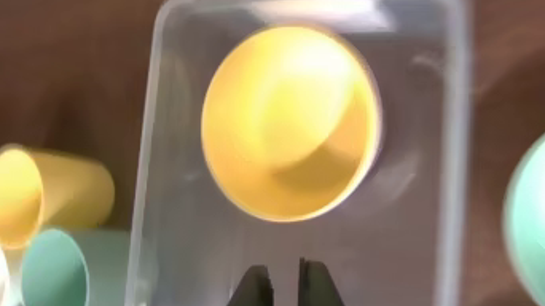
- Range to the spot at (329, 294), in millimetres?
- 81 millimetres
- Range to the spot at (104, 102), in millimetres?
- 487 millimetres
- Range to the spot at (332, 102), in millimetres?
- 347 millimetres
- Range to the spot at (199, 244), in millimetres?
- 422 millimetres
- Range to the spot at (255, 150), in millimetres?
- 363 millimetres
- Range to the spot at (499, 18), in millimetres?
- 312 millimetres
